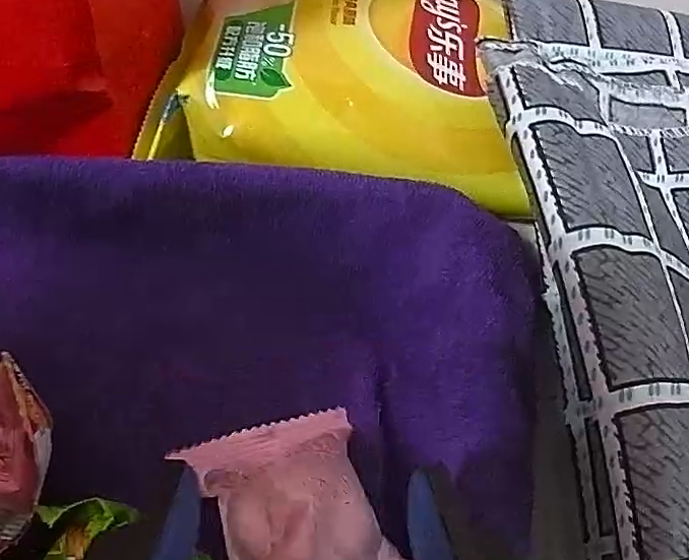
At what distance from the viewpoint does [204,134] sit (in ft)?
0.67

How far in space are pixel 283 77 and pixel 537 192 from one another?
96mm

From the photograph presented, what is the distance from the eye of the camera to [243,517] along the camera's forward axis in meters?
0.14

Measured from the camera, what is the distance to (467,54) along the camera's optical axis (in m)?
0.23

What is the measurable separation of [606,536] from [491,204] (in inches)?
4.61

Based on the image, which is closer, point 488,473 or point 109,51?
point 488,473

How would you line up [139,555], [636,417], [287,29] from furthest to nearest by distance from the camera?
1. [287,29]
2. [636,417]
3. [139,555]

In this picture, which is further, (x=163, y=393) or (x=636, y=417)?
(x=163, y=393)

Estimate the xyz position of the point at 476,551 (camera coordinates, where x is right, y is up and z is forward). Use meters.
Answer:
(0.019, -0.037, 0.079)

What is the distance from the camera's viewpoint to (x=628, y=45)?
21.6 centimetres

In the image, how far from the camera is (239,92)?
0.20 meters

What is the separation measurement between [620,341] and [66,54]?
0.567 ft

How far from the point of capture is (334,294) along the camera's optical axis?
0.20 meters

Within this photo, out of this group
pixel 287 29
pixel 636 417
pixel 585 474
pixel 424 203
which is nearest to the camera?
pixel 636 417

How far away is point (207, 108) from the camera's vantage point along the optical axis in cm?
20.3

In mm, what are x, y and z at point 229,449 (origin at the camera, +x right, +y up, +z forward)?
(-31, -45, 161)

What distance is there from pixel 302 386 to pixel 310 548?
59 millimetres

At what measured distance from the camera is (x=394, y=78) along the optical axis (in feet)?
0.71

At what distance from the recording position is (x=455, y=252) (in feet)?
0.60

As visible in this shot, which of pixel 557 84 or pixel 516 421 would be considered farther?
pixel 557 84

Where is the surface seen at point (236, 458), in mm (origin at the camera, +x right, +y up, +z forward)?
(-28, -47, 158)

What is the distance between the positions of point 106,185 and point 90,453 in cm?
8.6

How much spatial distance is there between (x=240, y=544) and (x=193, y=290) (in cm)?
8.9
